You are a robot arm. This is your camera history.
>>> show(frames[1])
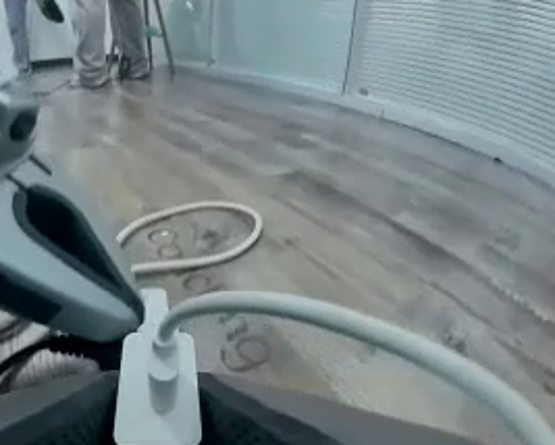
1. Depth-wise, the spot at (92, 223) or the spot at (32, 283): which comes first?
spot at (32, 283)
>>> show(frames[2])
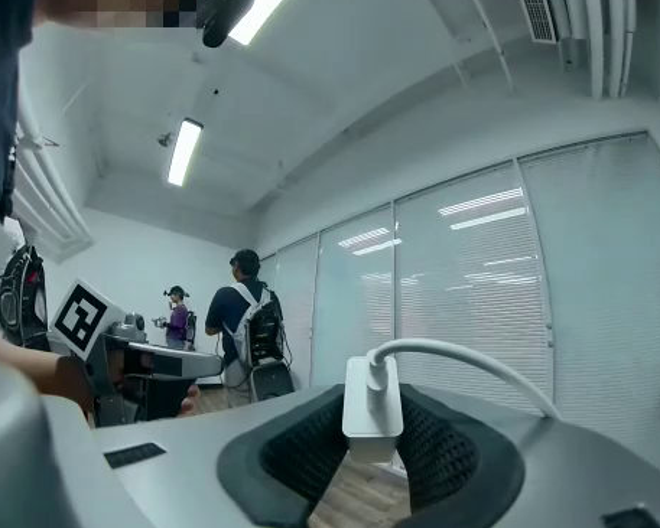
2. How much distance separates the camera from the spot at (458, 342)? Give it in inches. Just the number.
47.8
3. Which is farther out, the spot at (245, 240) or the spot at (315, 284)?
spot at (245, 240)
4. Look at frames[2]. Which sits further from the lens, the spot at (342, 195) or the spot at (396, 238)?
spot at (342, 195)
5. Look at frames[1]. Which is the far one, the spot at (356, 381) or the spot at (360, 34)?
spot at (360, 34)
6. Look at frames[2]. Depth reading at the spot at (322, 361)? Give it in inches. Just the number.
86.3
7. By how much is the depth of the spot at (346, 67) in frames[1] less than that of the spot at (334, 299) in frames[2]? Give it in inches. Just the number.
35.9
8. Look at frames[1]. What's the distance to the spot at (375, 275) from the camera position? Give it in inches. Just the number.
14.2
